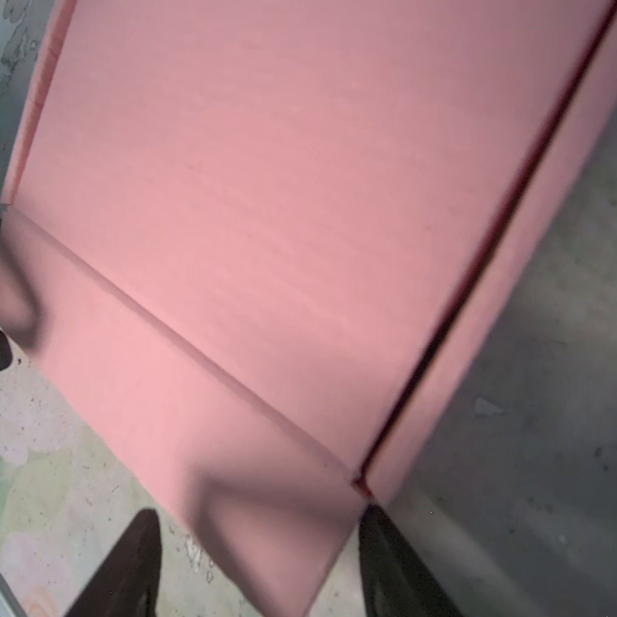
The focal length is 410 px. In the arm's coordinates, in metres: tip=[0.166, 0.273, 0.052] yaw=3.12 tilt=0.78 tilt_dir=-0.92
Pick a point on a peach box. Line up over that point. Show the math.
Peach box: pixel (325, 96)
Where the gripper would land: (251, 527)
Offset right in the picture: about 0.022 m
Offset up in the picture: about 0.089 m
Picture right, in the arm's axes = (cos(yaw), sin(yaw)) = (cos(3.12), sin(3.12)) = (-1.000, 0.022)
Picture up, in the arm's axes = (-sin(yaw), cos(yaw)) = (-0.022, -1.000)
Move = offset right * picture right + offset up * picture up = 0.022 * (-1.000, 0.022) + 0.089 * (-0.022, -1.000) = (-0.024, -0.089) m
New position = tip + move = (0.166, 0.273) + (-0.024, -0.089) = (0.142, 0.184) m
Distance to move = sqrt((-0.024)^2 + (-0.089)^2) = 0.092 m
Lined up before the move (within 0.02 m)? 0.092 >= 0.02, so no
